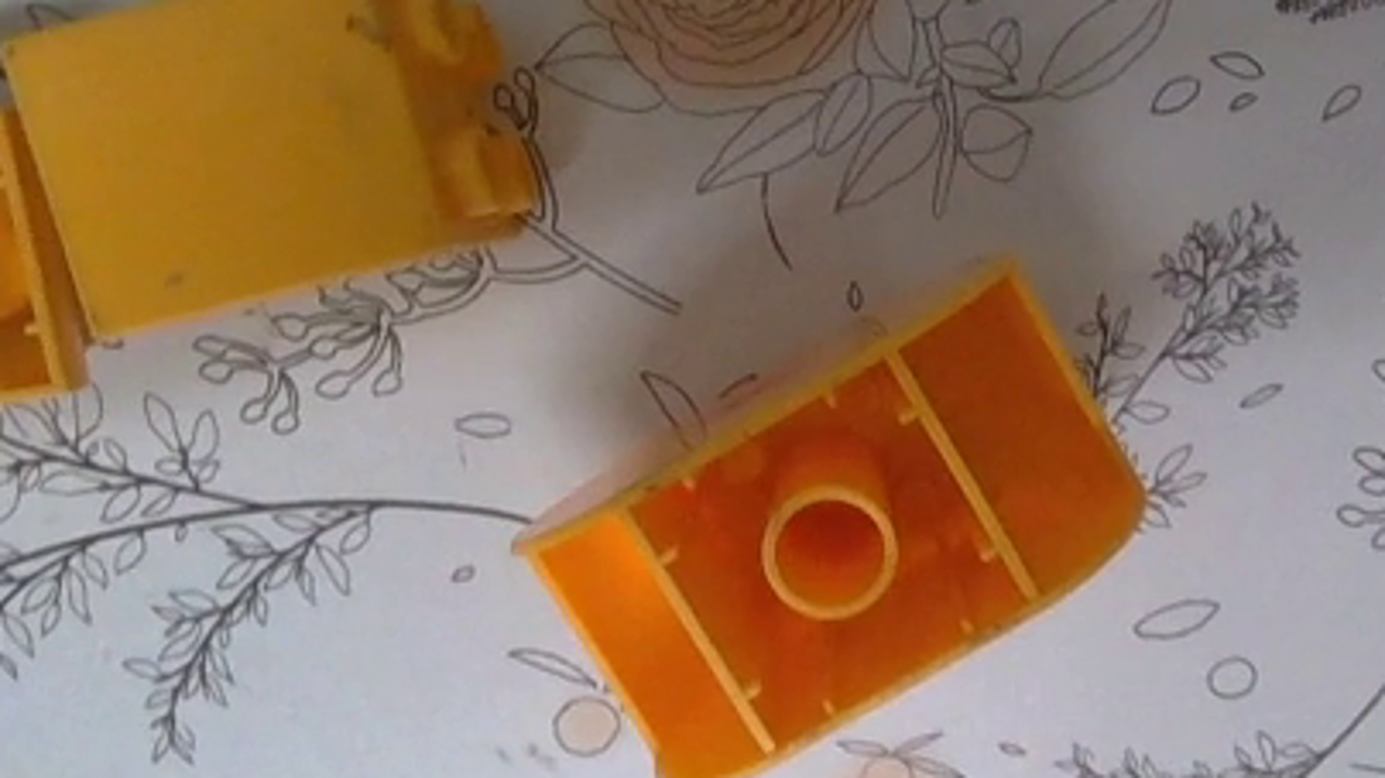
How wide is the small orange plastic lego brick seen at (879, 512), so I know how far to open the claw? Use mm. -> ~32 millimeters
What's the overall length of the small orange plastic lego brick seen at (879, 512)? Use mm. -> ~63 millimeters
